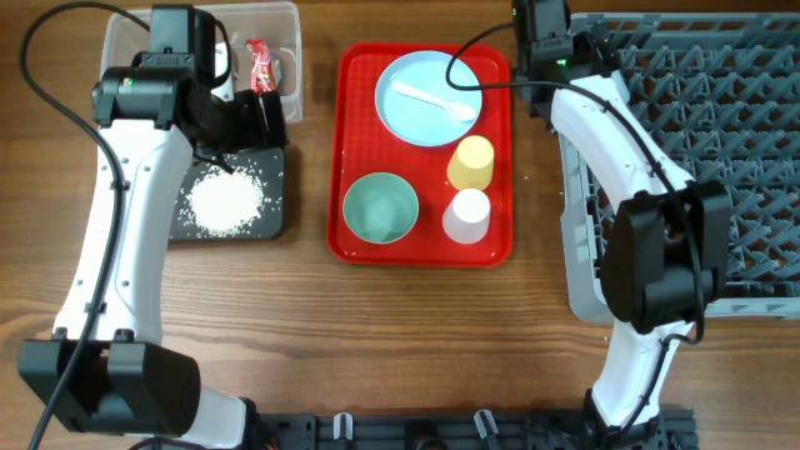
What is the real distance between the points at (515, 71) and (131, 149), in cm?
57.0
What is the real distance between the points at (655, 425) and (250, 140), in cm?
58.0
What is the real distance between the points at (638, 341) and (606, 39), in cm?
42.4
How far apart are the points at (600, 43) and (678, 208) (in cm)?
34.8
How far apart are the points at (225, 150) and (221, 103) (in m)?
0.068
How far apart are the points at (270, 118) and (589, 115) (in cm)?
35.8
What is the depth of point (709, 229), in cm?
48.9
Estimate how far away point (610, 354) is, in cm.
63.5
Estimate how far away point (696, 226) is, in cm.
52.3
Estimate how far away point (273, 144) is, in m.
0.674
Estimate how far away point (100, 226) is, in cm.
43.2
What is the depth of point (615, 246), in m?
0.516
